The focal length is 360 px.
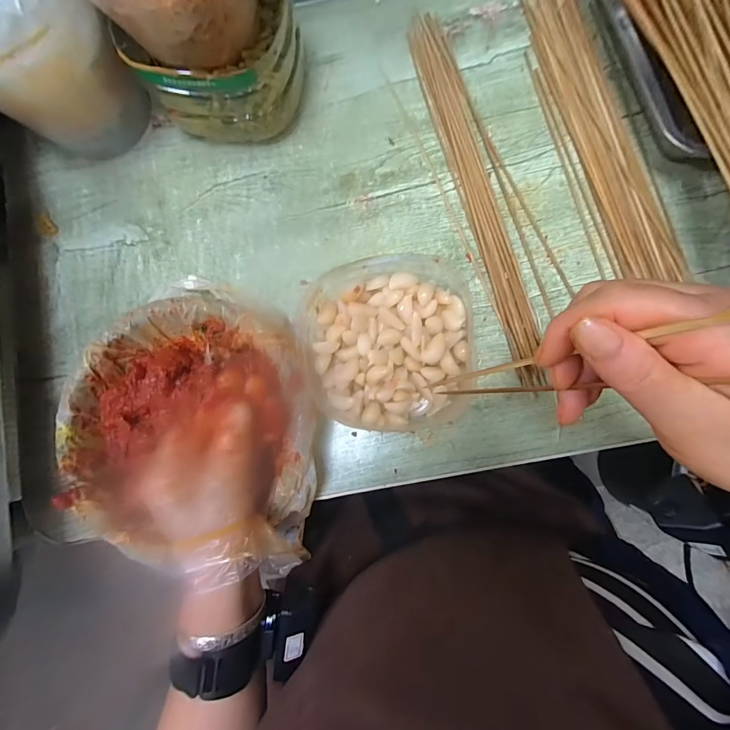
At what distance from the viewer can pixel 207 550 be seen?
0.23m

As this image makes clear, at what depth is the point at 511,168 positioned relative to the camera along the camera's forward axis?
14.88 inches

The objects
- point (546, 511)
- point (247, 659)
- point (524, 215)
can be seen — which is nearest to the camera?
point (247, 659)

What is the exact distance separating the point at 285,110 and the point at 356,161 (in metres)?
0.09

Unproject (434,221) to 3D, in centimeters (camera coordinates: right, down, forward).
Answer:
(7.2, -14.9, 37.6)

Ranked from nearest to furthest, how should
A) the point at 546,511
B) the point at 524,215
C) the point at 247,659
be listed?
1. the point at 247,659
2. the point at 546,511
3. the point at 524,215

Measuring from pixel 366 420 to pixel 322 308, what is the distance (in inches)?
4.36

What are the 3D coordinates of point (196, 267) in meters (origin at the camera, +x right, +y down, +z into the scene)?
(-0.179, -0.104, 0.385)

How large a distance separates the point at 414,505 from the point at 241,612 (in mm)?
179

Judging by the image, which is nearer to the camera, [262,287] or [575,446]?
[575,446]

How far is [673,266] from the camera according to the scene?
350 mm

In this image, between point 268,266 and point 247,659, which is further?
point 268,266

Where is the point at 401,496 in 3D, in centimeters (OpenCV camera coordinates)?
(3.8, 13.7, 37.8)

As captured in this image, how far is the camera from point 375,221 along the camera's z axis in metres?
0.38

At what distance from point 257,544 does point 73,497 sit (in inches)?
6.83

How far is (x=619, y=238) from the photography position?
1.182 feet

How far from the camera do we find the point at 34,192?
40.2cm

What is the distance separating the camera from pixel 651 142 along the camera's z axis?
1.214 ft

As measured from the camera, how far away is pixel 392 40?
0.40 meters

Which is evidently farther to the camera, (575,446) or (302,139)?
(302,139)

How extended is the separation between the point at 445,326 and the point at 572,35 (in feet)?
1.16

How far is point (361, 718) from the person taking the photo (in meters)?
0.19

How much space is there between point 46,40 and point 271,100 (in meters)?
0.17
